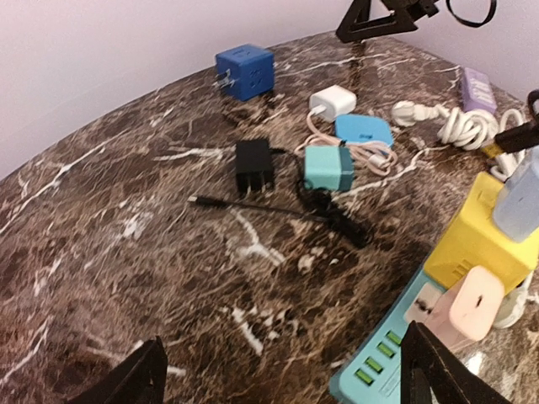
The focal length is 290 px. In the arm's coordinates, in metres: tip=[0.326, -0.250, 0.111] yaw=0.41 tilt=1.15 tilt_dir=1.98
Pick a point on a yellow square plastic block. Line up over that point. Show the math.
Yellow square plastic block: pixel (472, 241)
Spot straight below the gripper: (270, 384)
Error right in the image ≈ 0.117 m
Error up in the image ≈ 0.051 m
Image right, in the arm's axes = (cos(yaw), sin(yaw)) = (cos(0.41), sin(0.41)) = (0.917, 0.399)
Image up, in the arm's axes = (-sin(yaw), cos(yaw)) = (-0.399, 0.917)
Move = error right * image right + error up * image up = 0.117 * (0.917, 0.399) + 0.051 * (-0.399, 0.917) = (0.087, 0.093) m
Target = tip + move = (0.326, -0.250) + (0.087, 0.093) = (0.413, -0.157) m
Length of the move = sqrt(0.087^2 + 0.093^2) = 0.127 m
Lined up before moving (within 0.02 m)? 0.127 >= 0.02, so no
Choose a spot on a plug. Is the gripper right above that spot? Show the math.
Plug: pixel (338, 101)
Spot straight below the gripper: (270, 384)
Error right in the image ≈ 0.087 m
Error up in the image ≈ 0.289 m
Image right, in the arm's axes = (cos(yaw), sin(yaw)) = (cos(0.41), sin(0.41)) = (0.917, 0.399)
Image up, in the arm's axes = (-sin(yaw), cos(yaw)) = (-0.399, 0.917)
Move = error right * image right + error up * image up = 0.087 * (0.917, 0.399) + 0.289 * (-0.399, 0.917) = (-0.036, 0.300) m
Target = tip + move = (0.326, -0.250) + (-0.036, 0.300) = (0.290, 0.050) m
Length of the move = sqrt((-0.036)^2 + 0.300^2) = 0.302 m
Lined up (within 0.02 m)? 0.302 >= 0.02, so no
